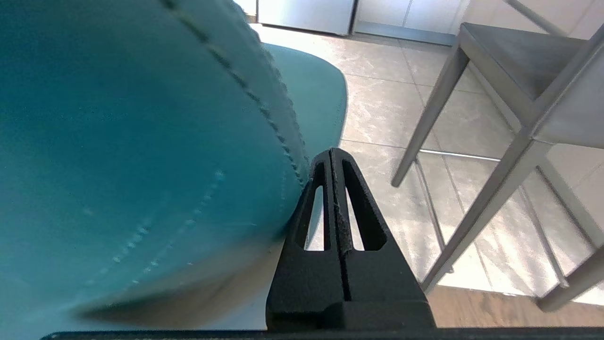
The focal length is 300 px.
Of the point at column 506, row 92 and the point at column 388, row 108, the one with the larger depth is the point at column 388, row 108.
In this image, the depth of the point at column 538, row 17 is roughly 143 cm.
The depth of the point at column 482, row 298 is 88 cm.
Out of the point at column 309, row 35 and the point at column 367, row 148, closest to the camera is the point at column 367, row 148.
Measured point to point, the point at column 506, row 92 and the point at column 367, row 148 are 71 cm apart.
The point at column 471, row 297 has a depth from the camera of 87 cm.
